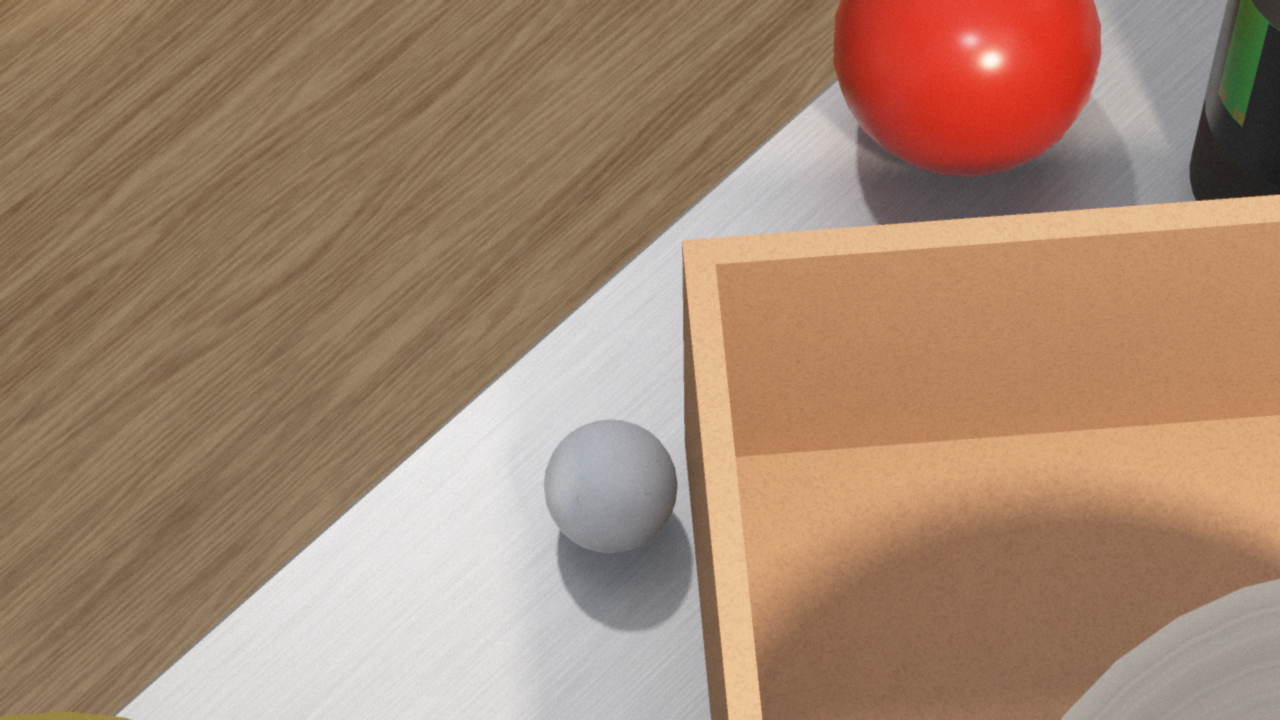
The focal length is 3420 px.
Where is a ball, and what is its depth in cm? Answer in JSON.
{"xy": [610, 486], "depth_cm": 99.8}
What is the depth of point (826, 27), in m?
2.211
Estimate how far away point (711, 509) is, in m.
0.903
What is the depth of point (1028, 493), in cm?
103.4
